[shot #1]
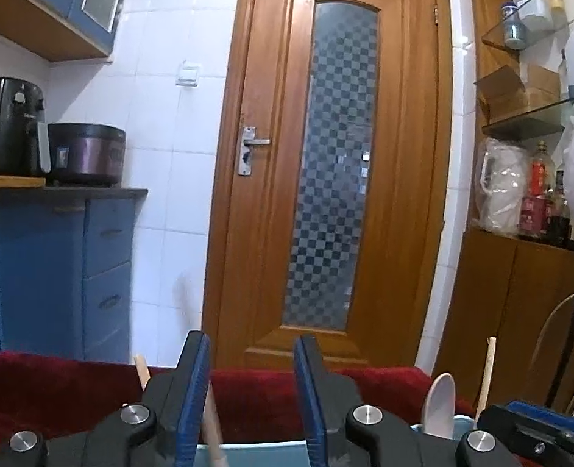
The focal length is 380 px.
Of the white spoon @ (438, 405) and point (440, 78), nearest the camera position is the white spoon @ (438, 405).
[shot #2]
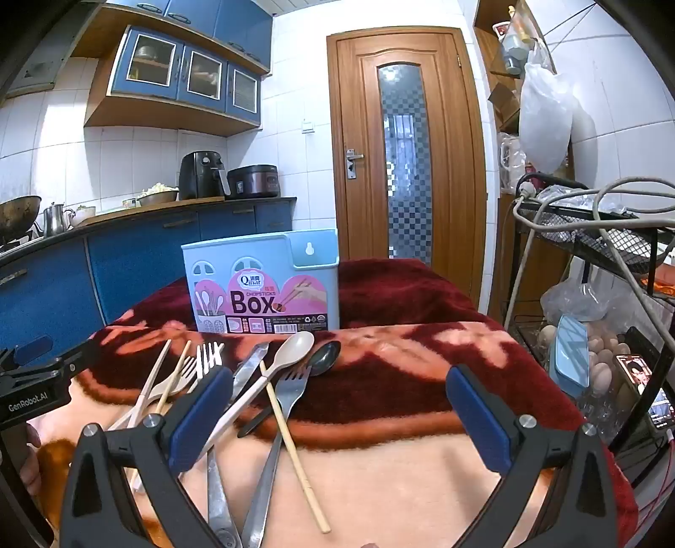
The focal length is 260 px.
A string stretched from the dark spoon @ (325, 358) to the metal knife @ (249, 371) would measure 0.07 meters.
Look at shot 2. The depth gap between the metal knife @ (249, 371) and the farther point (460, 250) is 1.13 meters.
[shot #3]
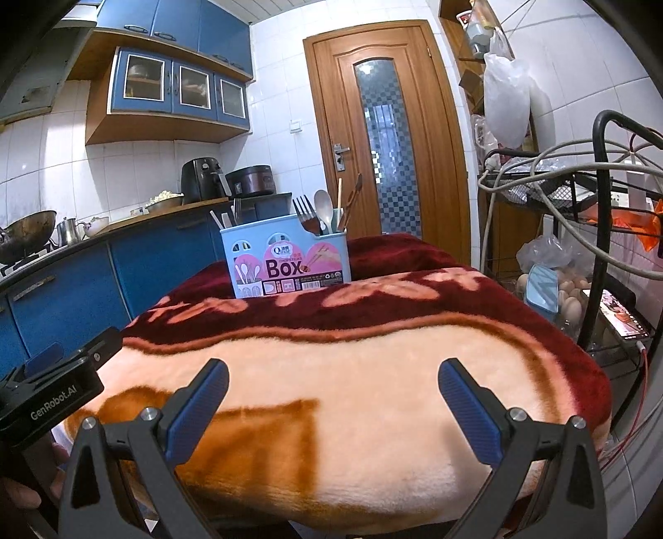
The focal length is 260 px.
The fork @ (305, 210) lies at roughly 0.32 meters from the camera.
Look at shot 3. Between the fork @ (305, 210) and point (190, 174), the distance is 1.16 meters.
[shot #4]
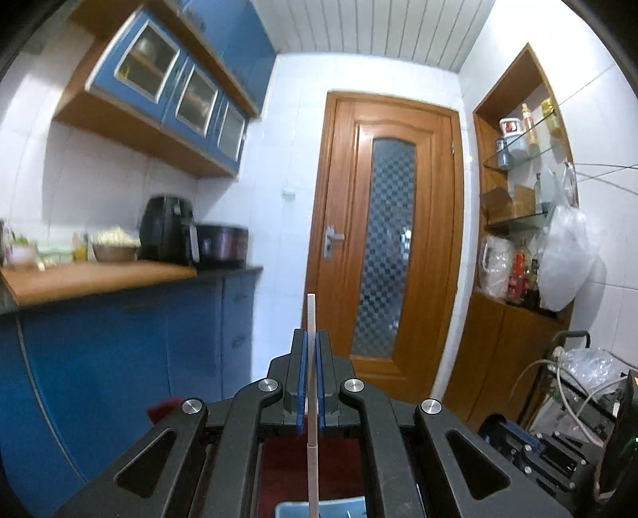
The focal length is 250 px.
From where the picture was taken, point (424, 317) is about 1.29 meters away.
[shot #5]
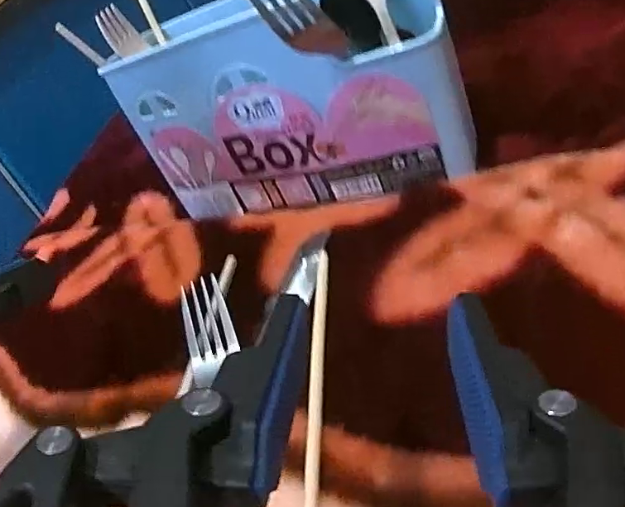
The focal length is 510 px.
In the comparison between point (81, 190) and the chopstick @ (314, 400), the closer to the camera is the chopstick @ (314, 400).
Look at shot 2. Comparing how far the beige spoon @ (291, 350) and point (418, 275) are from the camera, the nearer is the beige spoon @ (291, 350).
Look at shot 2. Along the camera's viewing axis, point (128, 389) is 0.17 meters out.
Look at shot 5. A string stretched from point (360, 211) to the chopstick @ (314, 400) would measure 0.10 meters.
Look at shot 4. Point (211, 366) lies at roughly 0.94 meters from the camera.
